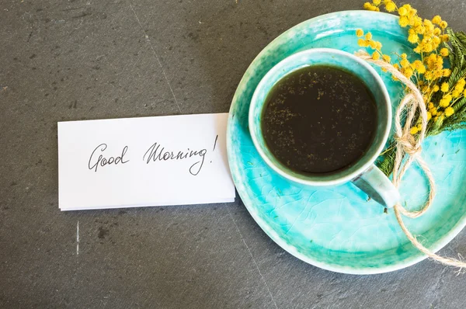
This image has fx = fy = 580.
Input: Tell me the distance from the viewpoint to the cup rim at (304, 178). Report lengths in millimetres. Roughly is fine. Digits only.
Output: 341
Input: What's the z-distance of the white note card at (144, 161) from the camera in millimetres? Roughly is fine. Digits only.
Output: 400
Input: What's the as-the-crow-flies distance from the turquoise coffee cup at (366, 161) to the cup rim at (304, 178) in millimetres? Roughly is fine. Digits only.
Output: 37
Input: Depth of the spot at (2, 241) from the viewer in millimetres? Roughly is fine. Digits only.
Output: 406
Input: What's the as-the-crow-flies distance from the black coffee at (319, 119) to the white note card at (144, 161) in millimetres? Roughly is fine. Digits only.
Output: 126
